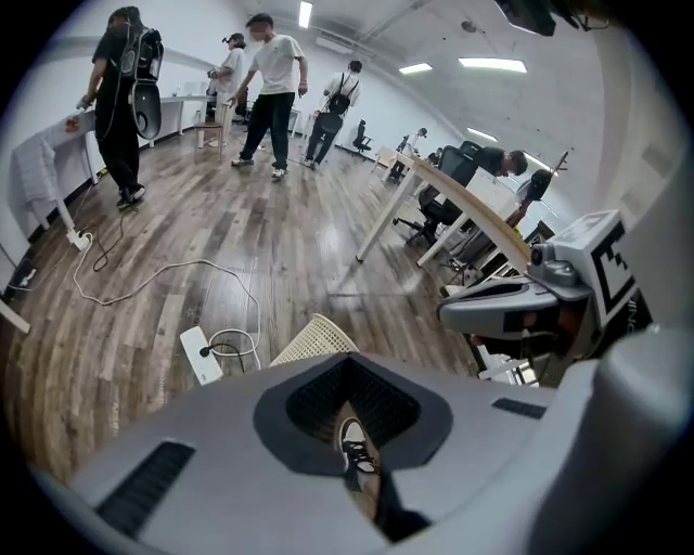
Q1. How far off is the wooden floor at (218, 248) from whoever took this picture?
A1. 77.1 cm

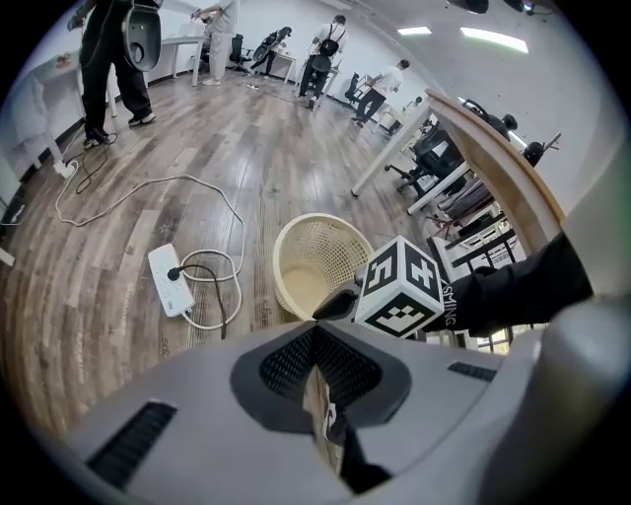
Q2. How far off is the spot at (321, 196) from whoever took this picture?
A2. 81.4 cm

